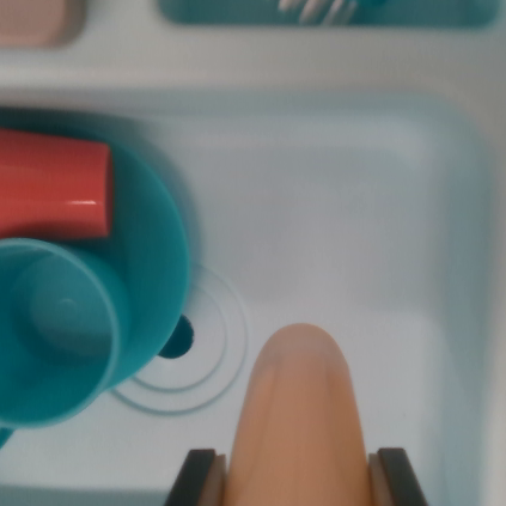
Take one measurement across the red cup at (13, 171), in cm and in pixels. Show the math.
Actual size ≈ 3.3 cm
Opposite edges: (13, 129), (13, 236)
Size in pixels = 236 - 129 = 107 px
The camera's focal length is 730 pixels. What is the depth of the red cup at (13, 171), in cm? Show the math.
Depth = focal length × actual size / size in pixels = 730 × 3.3 / 107 = 22.5 cm
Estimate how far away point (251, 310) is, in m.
0.27
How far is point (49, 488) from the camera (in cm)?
27.4
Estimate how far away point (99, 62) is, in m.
0.20
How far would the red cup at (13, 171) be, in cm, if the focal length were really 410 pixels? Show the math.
Depth = focal length × actual size / size in pixels = 410 × 3.3 / 107 = 12.6 cm
